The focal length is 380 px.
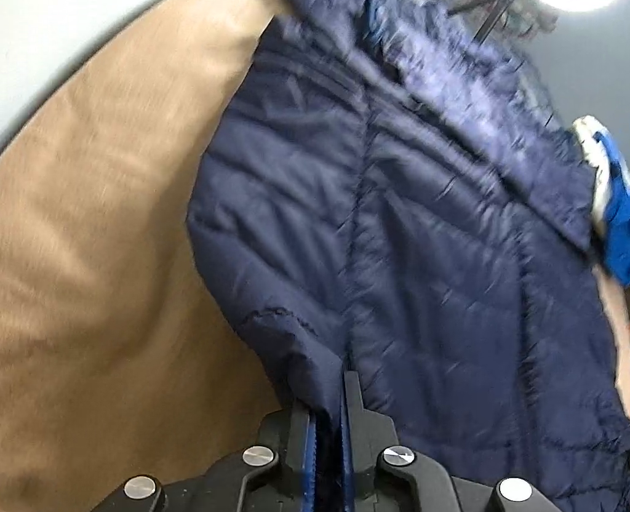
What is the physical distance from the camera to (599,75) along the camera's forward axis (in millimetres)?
1348

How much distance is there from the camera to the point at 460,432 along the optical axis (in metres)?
0.22

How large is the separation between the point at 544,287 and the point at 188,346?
35.1 cm

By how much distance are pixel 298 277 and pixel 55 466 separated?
149mm

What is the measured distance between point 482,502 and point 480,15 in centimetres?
137.9

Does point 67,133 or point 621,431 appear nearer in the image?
point 67,133

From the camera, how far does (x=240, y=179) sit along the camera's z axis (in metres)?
0.20

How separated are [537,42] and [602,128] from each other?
1129 millimetres

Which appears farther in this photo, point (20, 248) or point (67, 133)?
point (67, 133)

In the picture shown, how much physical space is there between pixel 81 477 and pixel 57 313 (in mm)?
74

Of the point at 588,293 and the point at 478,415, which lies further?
the point at 588,293

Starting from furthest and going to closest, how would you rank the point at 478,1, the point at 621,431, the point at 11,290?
the point at 478,1 > the point at 621,431 > the point at 11,290

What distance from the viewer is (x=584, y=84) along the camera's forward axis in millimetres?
1426

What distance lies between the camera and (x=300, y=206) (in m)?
0.22

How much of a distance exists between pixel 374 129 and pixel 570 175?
455 mm

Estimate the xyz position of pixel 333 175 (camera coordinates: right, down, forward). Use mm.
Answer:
(12, -53, 247)

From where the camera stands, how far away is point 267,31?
280 mm

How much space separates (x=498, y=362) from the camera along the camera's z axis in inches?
10.21

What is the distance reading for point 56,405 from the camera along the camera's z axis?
127mm

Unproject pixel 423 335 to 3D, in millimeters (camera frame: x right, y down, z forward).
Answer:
(71, 51, 237)

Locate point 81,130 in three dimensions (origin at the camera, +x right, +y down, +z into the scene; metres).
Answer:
(-0.133, -0.075, 0.180)

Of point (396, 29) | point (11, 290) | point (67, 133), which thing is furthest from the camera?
point (396, 29)

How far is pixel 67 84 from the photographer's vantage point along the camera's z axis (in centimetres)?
18.1
